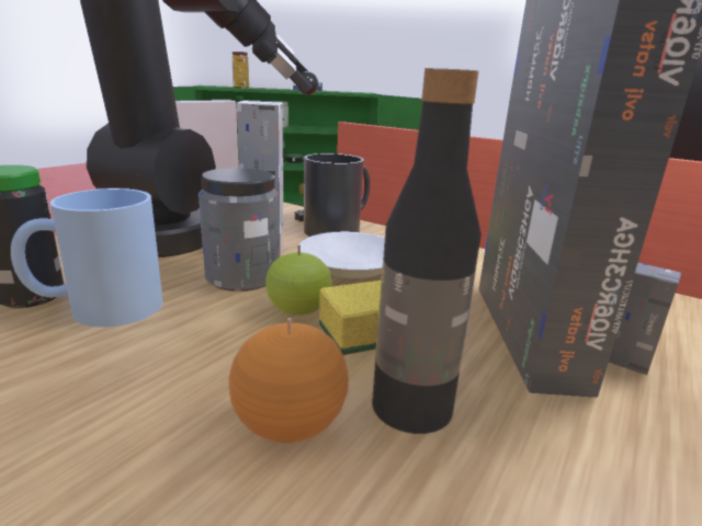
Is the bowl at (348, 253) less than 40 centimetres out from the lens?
no

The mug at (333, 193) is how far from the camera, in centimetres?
~65.6 centimetres

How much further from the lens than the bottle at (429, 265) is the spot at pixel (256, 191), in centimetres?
~20.2 centimetres

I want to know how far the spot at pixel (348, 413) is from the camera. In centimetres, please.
~33.5 centimetres

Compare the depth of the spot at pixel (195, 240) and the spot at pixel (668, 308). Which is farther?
the spot at pixel (195, 240)

